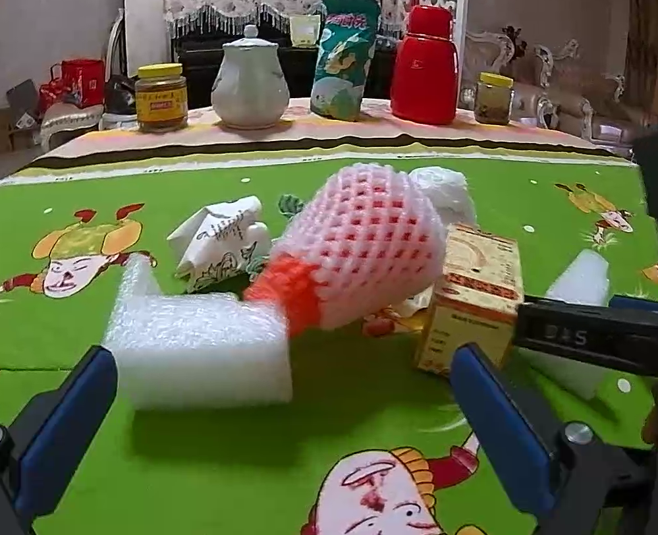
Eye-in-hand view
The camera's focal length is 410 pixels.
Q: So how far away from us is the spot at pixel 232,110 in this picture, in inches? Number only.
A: 23.0
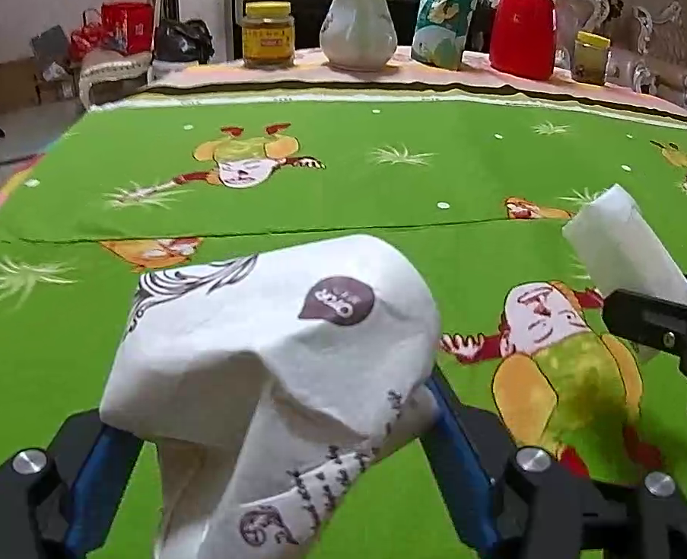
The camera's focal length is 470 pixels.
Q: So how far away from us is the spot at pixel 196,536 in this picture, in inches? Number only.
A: 3.1
